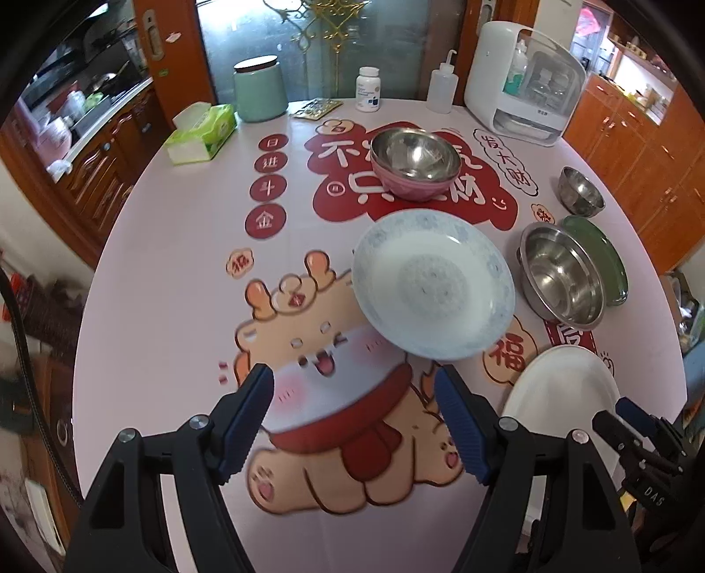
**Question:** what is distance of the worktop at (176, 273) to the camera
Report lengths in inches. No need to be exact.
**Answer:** 11 in

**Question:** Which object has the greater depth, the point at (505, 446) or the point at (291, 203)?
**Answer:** the point at (291, 203)

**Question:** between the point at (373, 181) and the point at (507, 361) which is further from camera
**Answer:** the point at (373, 181)

